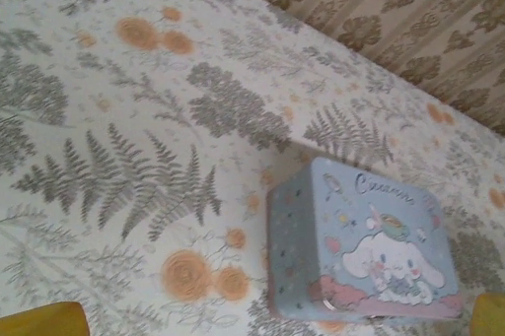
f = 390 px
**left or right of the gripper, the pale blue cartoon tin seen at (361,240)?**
right

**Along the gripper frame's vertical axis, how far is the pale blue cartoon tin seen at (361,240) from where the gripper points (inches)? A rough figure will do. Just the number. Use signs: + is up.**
-5

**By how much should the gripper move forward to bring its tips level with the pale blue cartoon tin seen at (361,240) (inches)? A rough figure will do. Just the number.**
8

